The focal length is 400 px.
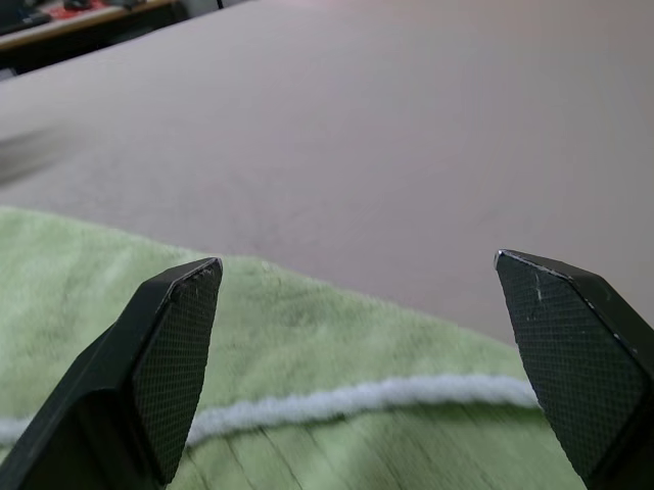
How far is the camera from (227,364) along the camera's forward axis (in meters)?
0.151

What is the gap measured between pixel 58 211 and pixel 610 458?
321 mm

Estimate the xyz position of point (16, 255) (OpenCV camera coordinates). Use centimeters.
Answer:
(-18.5, 0.8, 24.2)

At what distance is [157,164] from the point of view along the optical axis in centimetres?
31.7

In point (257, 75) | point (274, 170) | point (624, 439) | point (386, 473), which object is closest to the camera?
point (624, 439)

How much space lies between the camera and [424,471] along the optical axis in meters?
0.113

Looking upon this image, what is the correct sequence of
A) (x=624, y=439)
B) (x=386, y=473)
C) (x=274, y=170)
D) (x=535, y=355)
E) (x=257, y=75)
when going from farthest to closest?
(x=257, y=75) > (x=274, y=170) > (x=386, y=473) > (x=535, y=355) > (x=624, y=439)

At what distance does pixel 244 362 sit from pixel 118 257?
11.9cm

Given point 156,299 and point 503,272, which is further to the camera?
point 503,272

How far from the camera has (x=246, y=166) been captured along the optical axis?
0.290 m

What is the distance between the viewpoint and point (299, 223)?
0.753ft

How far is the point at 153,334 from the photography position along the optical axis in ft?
0.212

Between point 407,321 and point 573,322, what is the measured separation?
0.087m

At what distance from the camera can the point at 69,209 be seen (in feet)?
0.921

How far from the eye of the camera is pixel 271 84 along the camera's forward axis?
41.6 cm

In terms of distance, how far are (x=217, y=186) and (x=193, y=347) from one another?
8.28 inches

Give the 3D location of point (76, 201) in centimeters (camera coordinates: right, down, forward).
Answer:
(-17.7, -3.0, 28.9)

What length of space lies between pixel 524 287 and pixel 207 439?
4.19 inches

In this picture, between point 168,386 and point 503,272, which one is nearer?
point 168,386

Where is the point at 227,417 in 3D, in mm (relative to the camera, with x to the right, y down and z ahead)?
(-32, 58, 135)

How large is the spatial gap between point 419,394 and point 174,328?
8.9 cm

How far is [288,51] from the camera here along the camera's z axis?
1.631 ft

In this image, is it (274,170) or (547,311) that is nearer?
(547,311)
